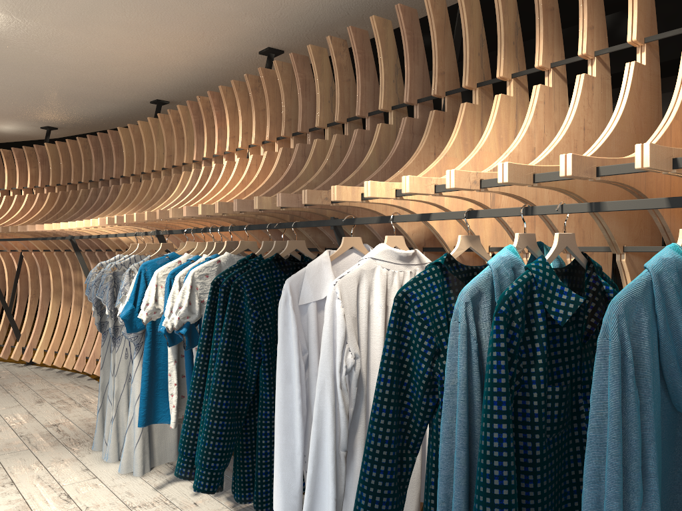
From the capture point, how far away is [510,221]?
2.20m

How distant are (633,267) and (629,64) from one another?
707mm

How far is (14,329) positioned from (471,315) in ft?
21.5

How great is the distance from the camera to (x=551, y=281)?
1498 mm

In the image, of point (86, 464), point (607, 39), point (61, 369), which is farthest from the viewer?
point (61, 369)

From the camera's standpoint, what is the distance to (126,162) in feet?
18.9

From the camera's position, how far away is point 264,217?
3.23m

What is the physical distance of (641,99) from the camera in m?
2.08

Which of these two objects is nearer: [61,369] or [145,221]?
[145,221]

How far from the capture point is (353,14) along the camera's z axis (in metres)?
3.69

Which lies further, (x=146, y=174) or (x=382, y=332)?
(x=146, y=174)

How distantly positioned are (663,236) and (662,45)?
254 centimetres

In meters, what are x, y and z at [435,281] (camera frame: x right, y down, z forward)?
(0.28, 0.10, 1.73)

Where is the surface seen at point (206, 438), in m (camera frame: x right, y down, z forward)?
(-0.53, 0.76, 2.32)

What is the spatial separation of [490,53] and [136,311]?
343cm

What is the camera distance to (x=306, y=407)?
2.16m

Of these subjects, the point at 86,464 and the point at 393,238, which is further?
the point at 86,464

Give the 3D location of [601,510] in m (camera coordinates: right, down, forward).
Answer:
(0.54, 0.55, 1.24)

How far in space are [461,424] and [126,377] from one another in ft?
9.26

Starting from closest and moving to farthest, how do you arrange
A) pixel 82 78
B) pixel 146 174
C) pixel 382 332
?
pixel 382 332 < pixel 82 78 < pixel 146 174

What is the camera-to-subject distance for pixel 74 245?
5216mm

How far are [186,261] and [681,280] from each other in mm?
2464

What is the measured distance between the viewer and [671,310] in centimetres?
126
